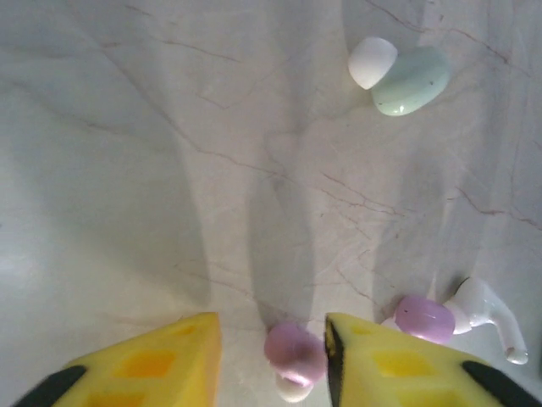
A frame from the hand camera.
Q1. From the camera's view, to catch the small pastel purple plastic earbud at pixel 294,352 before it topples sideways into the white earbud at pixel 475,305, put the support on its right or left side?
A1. right

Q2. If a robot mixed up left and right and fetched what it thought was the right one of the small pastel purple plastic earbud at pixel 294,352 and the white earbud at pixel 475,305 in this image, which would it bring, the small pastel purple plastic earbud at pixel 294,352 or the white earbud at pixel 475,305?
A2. the small pastel purple plastic earbud

